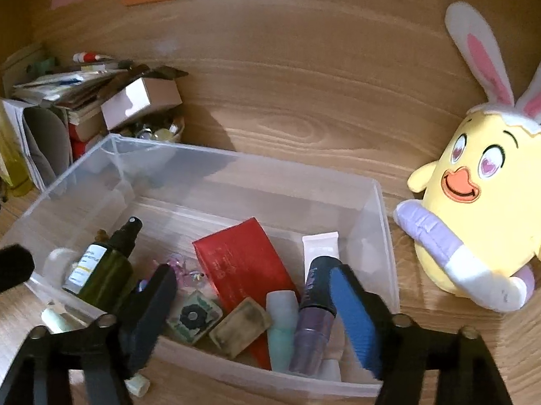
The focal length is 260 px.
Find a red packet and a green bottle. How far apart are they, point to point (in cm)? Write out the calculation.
Red packet: pixel (239, 259), depth ≈ 19.0 cm
Green bottle: pixel (100, 278), depth ≈ 14.8 cm
Offset in the image plane ≈ 9.3 cm
Depth offset = 19.0 − 14.8 = 4.2 cm
Total distance = √(offset in the image plane² + depth offset²) = √(9.3² + 4.2²) = 10.2 cm
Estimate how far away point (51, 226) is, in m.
0.16
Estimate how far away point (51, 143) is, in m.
0.23
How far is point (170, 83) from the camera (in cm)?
28.0
